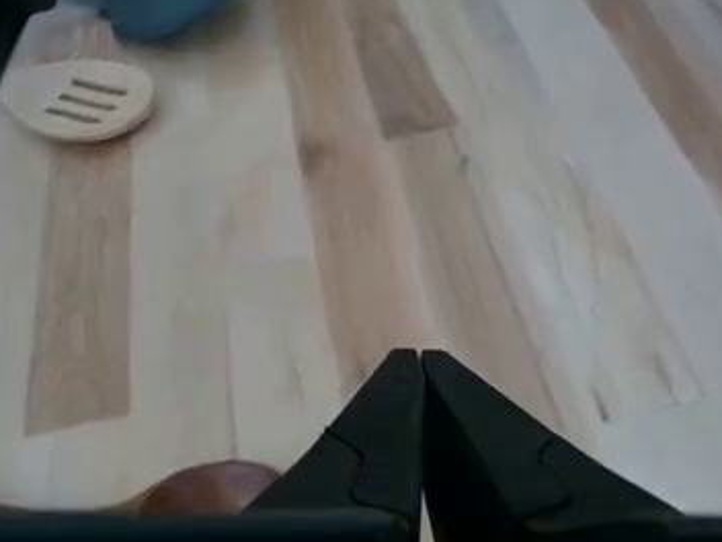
range to the surface at column 442, row 54 (centimeters): 36.7
depth to the surface at column 661, row 450 (centimeters): 23.8
further back: the surface at column 7, row 259 or the surface at column 202, row 536: surface at column 7, row 259
closer: the surface at column 599, row 152 or the surface at column 351, row 378: surface at column 351, row 378
